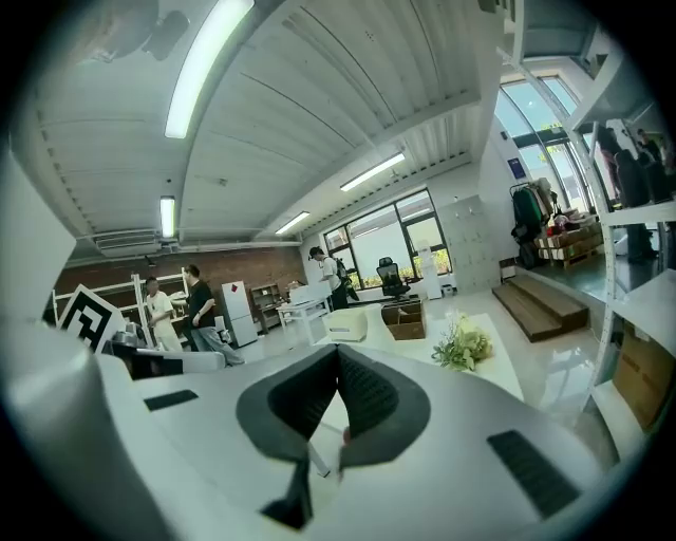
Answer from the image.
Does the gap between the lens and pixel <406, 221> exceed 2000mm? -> Yes
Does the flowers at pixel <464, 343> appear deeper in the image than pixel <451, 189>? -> No
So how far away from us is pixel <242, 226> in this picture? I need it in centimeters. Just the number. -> 370.4
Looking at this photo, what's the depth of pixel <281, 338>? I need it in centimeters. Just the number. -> 321.9
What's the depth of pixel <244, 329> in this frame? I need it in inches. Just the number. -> 128.1
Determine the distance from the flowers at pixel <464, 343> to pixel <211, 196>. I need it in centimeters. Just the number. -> 335.9
